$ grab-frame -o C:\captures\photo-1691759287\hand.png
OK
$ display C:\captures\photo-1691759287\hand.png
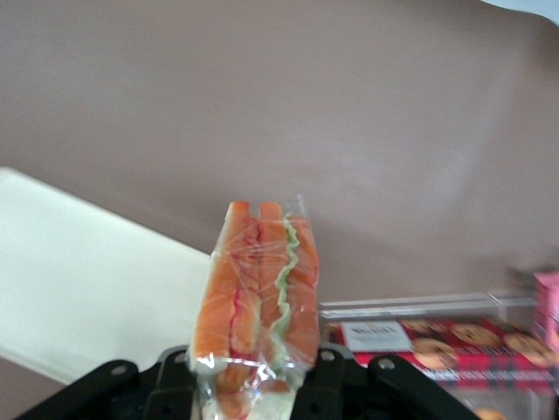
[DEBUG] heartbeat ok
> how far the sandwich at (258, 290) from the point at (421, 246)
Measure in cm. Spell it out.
Thirty-eight centimetres.
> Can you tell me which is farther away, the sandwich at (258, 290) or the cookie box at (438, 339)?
The cookie box.
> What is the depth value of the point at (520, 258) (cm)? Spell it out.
Forty-five centimetres.
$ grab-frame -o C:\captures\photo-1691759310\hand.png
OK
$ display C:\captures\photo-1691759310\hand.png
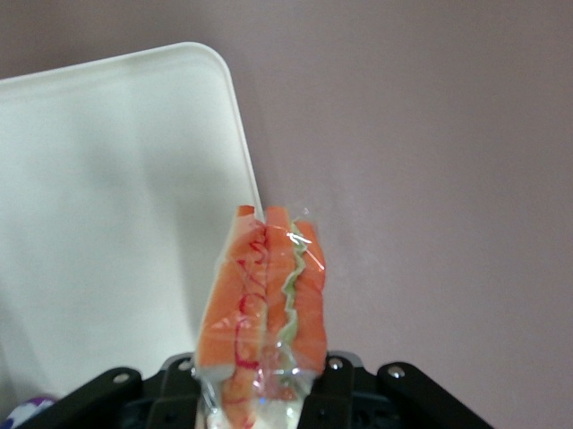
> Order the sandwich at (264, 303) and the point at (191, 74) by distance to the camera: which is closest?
The sandwich at (264, 303).
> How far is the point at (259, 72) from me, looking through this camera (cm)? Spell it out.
Thirty centimetres.
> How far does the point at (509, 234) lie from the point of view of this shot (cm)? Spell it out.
Thirty-three centimetres.
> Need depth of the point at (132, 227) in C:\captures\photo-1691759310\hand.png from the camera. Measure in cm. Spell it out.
Thirty centimetres.
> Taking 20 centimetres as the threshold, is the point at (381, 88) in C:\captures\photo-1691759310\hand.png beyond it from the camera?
Yes.
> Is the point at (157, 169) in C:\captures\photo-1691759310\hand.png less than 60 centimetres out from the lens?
Yes.
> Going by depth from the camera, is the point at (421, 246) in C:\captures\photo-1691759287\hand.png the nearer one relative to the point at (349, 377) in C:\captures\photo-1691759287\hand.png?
No.
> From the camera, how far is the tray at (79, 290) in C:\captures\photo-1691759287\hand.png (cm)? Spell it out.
Fifty centimetres.
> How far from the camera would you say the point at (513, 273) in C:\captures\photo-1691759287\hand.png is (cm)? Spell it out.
Forty-six centimetres.
